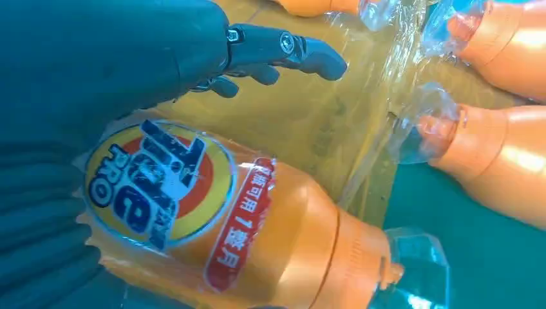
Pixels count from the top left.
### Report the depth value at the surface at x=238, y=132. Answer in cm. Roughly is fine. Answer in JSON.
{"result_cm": 20}

